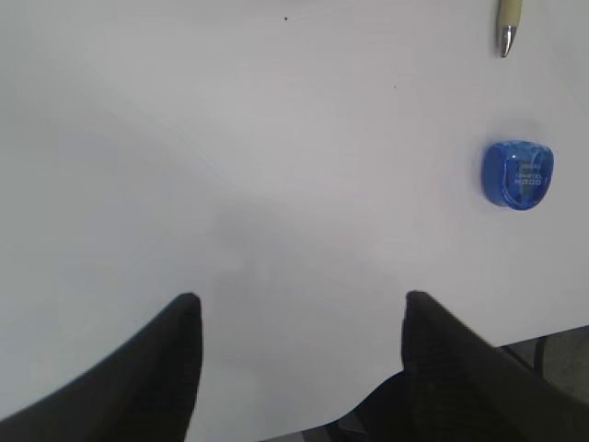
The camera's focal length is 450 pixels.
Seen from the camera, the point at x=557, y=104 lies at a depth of 27.9 centimetres.
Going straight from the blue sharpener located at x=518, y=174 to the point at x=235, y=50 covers 17.2 centimetres.
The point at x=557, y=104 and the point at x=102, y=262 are 27.9 centimetres apart.
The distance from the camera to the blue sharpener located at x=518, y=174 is 26.0 centimetres.
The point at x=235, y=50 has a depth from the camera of 23.4 centimetres.
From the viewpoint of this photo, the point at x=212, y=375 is 26.3 centimetres away.
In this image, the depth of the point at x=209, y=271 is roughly 25.1 centimetres.
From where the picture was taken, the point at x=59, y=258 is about 23.3 centimetres away.
